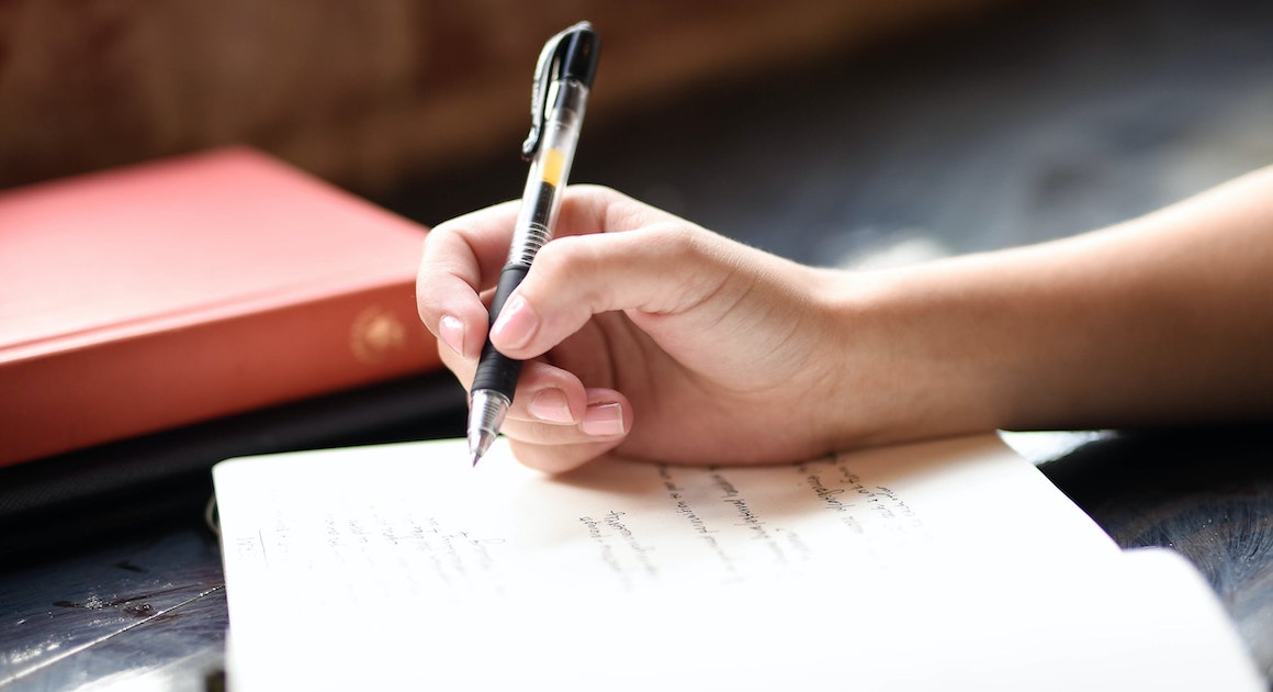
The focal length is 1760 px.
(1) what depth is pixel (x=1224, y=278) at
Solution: Maybe 54.2 centimetres.
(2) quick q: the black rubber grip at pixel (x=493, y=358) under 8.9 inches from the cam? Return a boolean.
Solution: false
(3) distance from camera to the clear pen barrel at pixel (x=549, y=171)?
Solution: It's roughly 53.5 centimetres from the lens.
